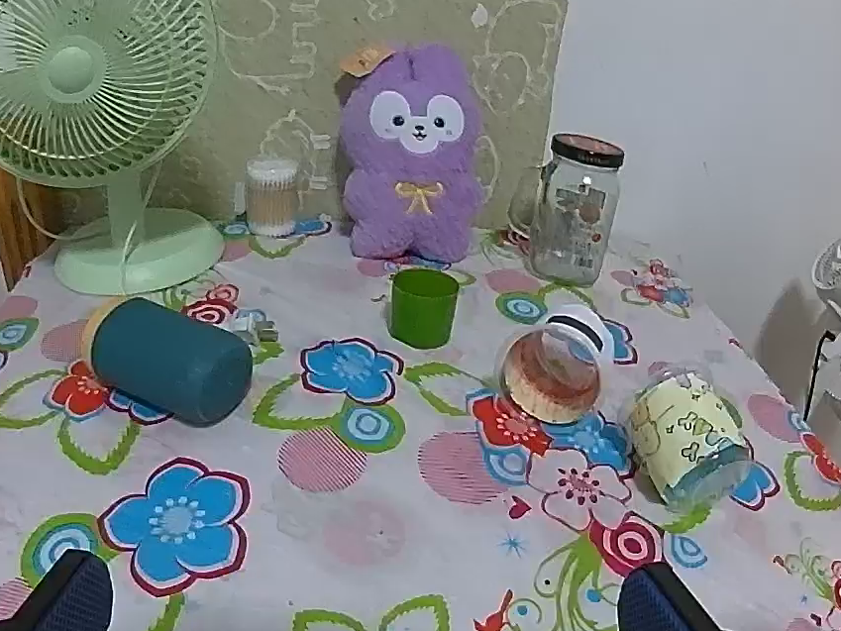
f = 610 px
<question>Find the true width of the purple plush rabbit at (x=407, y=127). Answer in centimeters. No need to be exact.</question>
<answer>13 centimeters</answer>
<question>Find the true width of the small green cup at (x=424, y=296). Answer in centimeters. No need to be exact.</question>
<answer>5 centimeters</answer>
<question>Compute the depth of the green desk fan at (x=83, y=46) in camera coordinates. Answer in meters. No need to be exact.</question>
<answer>0.35 meters</answer>
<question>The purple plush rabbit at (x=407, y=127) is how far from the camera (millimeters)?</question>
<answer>546 millimeters</answer>
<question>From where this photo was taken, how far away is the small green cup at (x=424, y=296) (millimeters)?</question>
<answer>492 millimeters</answer>
